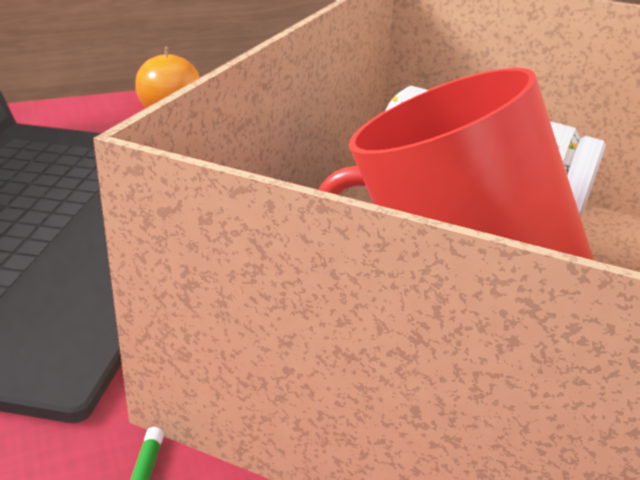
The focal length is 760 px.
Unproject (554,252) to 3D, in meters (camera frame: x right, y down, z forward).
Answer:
(0.082, 0.004, 0.264)

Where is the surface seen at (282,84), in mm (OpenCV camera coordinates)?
(-23, -97, 474)

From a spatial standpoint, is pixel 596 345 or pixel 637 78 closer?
pixel 596 345

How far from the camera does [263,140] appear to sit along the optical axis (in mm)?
469

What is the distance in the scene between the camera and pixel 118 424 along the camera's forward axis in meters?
0.41

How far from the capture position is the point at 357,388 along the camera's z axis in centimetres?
33.0

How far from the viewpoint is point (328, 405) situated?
34.3cm

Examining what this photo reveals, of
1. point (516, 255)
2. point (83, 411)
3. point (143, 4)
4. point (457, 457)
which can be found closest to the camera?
point (516, 255)

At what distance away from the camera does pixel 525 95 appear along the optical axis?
0.33m

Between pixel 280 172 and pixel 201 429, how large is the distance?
0.19 meters

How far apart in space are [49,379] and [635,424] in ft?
1.00

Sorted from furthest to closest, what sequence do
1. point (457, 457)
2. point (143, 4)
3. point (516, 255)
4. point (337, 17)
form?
1. point (143, 4)
2. point (337, 17)
3. point (457, 457)
4. point (516, 255)

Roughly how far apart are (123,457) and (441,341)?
0.19 m

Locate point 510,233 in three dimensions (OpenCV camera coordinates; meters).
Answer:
(0.084, -0.003, 0.334)

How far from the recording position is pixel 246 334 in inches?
13.52

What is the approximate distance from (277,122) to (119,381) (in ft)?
0.61

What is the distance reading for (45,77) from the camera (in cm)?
95.1

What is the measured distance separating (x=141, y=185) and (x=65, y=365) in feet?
0.52

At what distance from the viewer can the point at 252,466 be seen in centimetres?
38.8

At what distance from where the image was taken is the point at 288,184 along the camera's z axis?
0.30 m

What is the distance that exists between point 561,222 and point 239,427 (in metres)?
0.18

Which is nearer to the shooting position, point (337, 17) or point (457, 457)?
point (457, 457)

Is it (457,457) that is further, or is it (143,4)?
(143,4)
